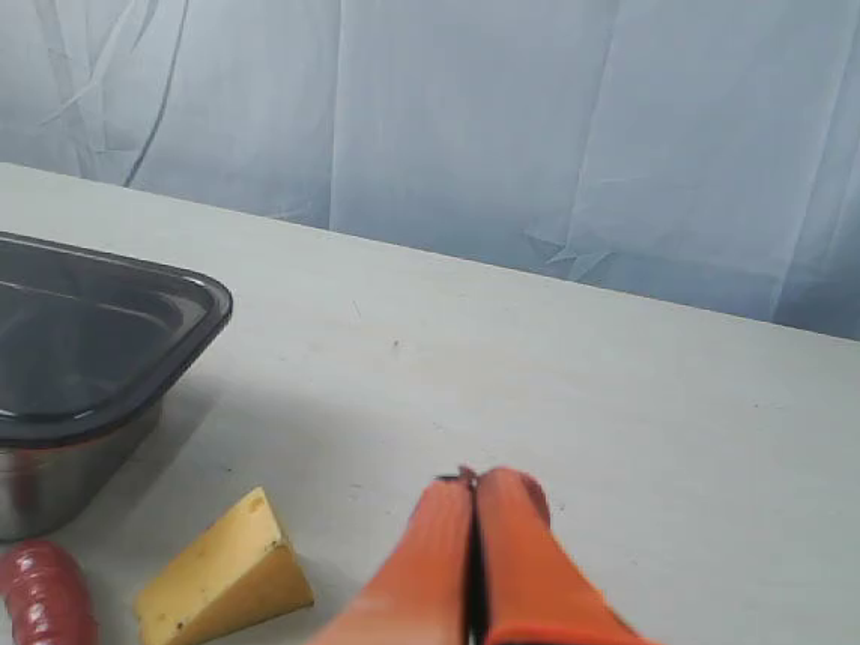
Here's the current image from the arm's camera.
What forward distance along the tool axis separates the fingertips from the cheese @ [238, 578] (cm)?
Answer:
14.5
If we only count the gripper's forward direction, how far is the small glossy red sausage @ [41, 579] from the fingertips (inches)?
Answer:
5.6
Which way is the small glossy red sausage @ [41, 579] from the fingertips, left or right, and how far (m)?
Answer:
0.170 left
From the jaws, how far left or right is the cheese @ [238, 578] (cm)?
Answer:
9.4 left
